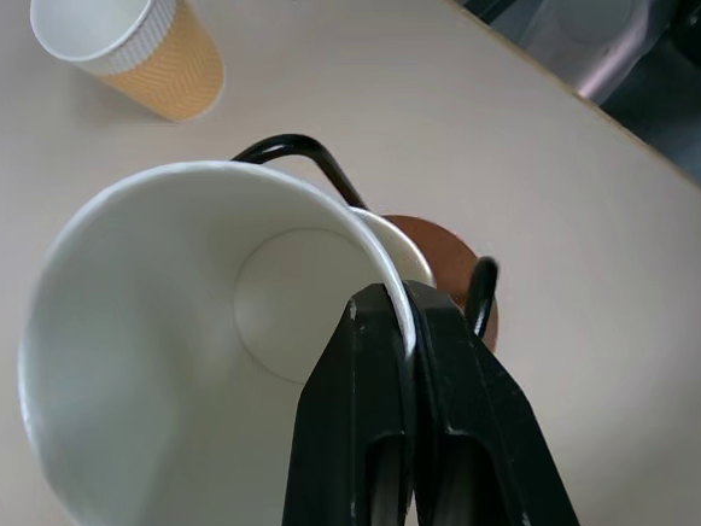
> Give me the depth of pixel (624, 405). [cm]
The camera is 22.4 cm from pixel (624, 405).
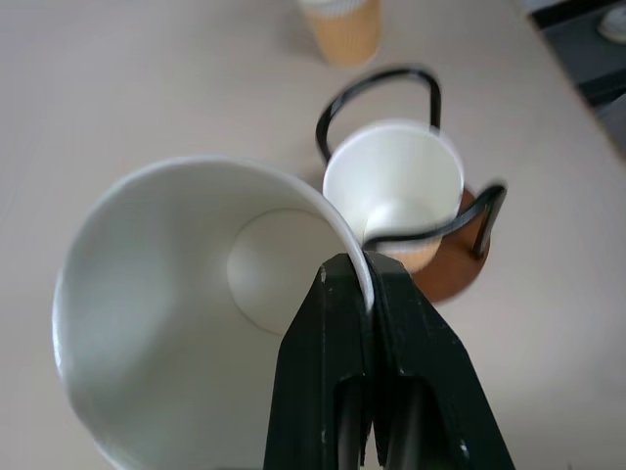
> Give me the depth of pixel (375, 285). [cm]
The camera is 7.4 cm from pixel (375, 285).
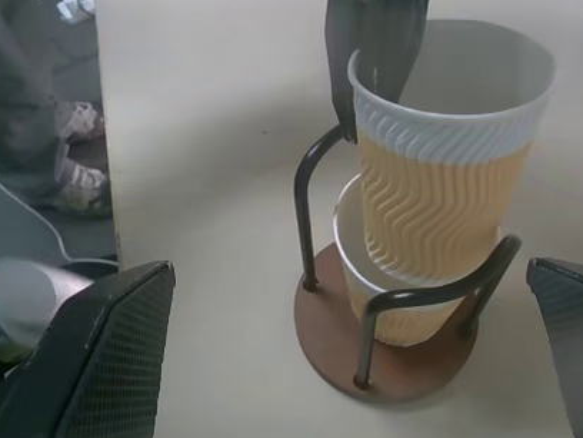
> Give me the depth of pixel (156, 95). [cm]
The camera is 43.2 cm from pixel (156, 95).
